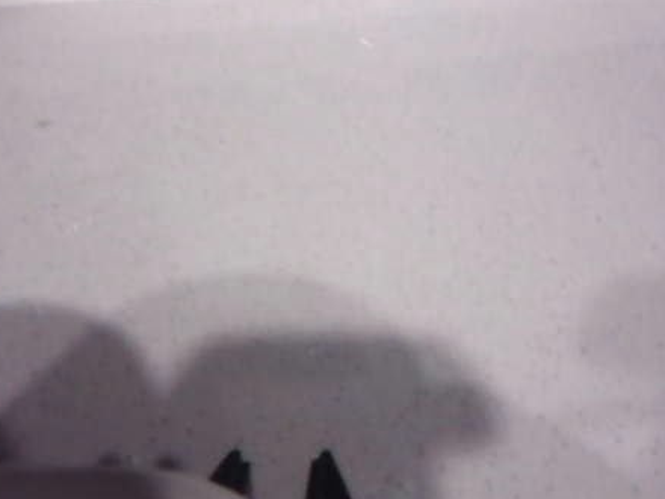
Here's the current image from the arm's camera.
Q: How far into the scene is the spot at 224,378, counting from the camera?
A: roughly 182 mm
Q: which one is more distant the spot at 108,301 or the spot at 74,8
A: the spot at 74,8
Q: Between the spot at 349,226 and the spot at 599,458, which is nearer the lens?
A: the spot at 599,458
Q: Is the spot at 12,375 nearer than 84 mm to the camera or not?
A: nope
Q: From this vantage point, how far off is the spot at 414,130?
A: roughly 245 mm
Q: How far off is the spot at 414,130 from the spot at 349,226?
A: roughly 52 mm
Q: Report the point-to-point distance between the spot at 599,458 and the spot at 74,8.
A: roughly 262 mm
